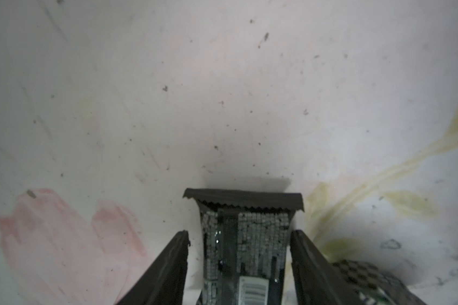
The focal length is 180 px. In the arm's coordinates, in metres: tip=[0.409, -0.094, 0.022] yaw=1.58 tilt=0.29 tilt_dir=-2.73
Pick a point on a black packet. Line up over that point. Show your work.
Black packet: at (245, 205)
Where the gripper would land: (239, 241)
Error right in the picture ≈ 0.004 m
Error up in the picture ≈ 0.024 m
Picture right, in the arm's axes = (cos(yaw), sin(yaw)) = (cos(1.58), sin(1.58)) = (-0.009, 1.000)
Picture up, in the arm's axes = (-sin(yaw), cos(yaw)) = (-1.000, -0.009)
Move = error right × picture right + error up × picture up = 0.004 × (-0.009, 1.000) + 0.024 × (-1.000, -0.009) = (-0.024, 0.004) m
Target = tip + move = (0.409, -0.094) + (-0.024, 0.004) = (0.385, -0.090) m
Length of the move = √((-0.024)² + 0.004²) = 0.024 m
Lined up already (within 0.02 m)? 0.024 ≥ 0.02, so no
